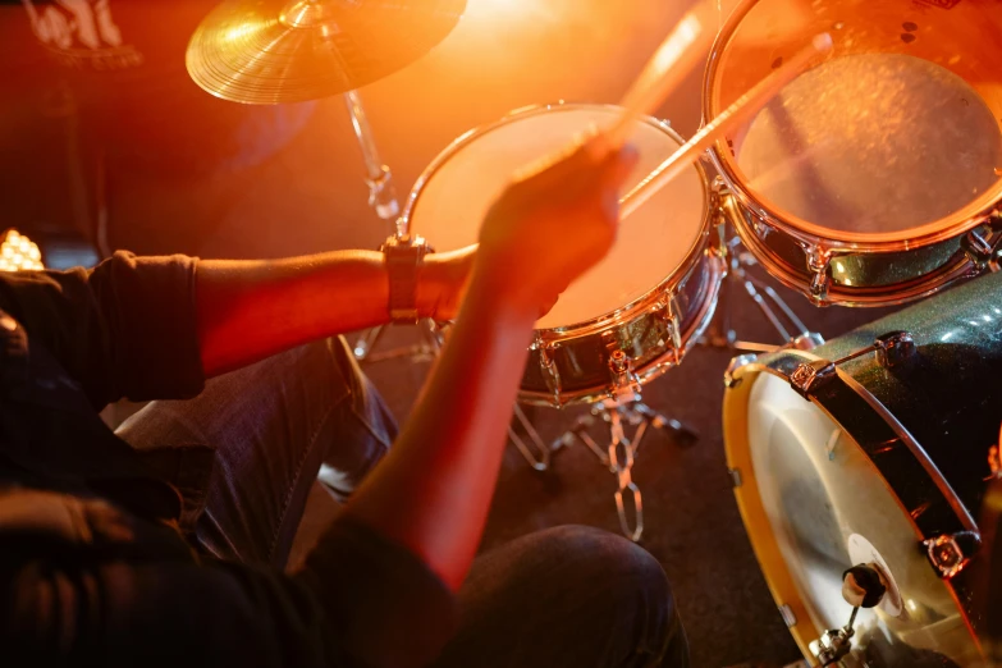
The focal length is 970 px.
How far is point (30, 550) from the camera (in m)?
0.694
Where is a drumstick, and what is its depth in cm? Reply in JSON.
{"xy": [722, 124], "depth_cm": 89.3}
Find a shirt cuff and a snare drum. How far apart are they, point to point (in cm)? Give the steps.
Shirt cuff: pixel (151, 324), depth ≈ 94.6 cm
Snare drum: pixel (616, 289), depth ≈ 111.3 cm
Offset across the image ≈ 47.3 cm
Depth offset = 111.3 - 94.6 = 16.7 cm
Straight-line distance = sqrt(offset across the image^2 + depth offset^2) = sqrt(47.3^2 + 16.7^2) = 50.2 cm
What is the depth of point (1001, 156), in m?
1.048
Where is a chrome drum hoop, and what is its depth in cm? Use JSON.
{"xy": [623, 326], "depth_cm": 108.0}
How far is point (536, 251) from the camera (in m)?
0.761
